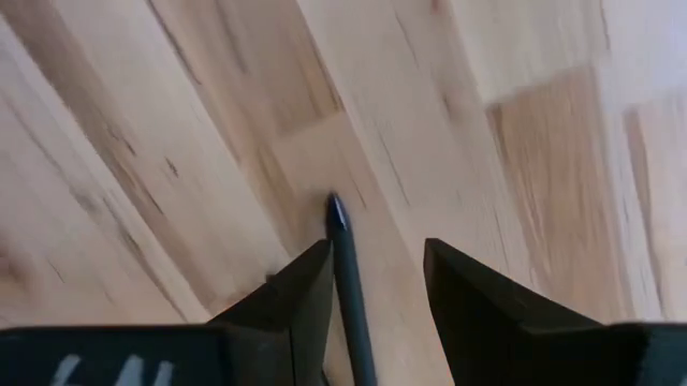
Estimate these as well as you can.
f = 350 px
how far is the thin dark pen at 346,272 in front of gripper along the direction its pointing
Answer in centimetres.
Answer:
2.2 cm.
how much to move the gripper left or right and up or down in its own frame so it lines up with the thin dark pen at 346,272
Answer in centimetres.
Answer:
1.1 cm to the left / 2.2 cm down.
